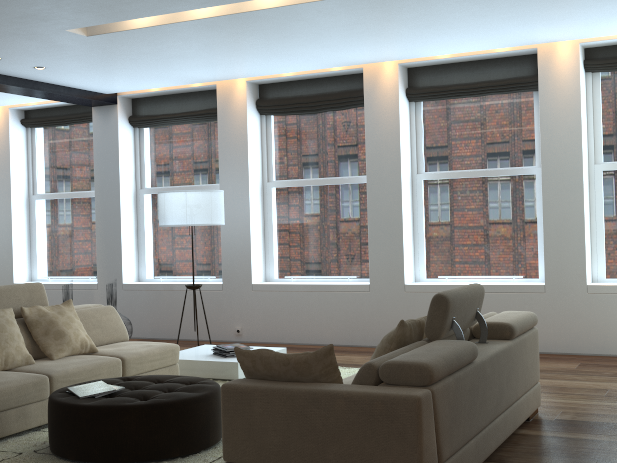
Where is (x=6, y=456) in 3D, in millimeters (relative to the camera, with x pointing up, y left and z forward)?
(-1324, 1778, 5217)

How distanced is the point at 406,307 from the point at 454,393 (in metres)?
5.08

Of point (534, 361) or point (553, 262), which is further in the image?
point (553, 262)

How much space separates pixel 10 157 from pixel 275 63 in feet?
14.9

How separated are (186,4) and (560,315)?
15.4 feet

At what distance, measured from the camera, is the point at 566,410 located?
6.15 m

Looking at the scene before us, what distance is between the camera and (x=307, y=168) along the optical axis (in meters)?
10.2

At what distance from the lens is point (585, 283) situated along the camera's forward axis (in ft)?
28.1

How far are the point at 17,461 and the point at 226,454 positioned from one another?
159cm

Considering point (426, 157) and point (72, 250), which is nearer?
point (426, 157)

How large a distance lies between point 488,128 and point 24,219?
636 cm

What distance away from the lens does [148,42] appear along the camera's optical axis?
25.8 feet

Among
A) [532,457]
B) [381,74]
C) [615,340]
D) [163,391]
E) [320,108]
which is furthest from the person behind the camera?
[320,108]

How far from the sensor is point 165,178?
1108cm

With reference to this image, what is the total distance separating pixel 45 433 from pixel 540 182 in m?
5.52

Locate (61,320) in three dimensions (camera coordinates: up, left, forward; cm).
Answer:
(-68, 189, 676)

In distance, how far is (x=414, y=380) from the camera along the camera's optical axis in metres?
4.02

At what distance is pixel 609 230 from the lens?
8.76 metres

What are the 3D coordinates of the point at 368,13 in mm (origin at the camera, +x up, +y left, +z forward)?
(1732, -476, 7028)

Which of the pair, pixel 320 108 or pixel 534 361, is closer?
pixel 534 361

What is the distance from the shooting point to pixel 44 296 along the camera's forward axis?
6967 millimetres

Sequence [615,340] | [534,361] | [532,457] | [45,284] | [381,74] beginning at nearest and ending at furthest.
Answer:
1. [532,457]
2. [534,361]
3. [615,340]
4. [381,74]
5. [45,284]

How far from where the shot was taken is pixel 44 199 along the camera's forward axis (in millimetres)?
11895
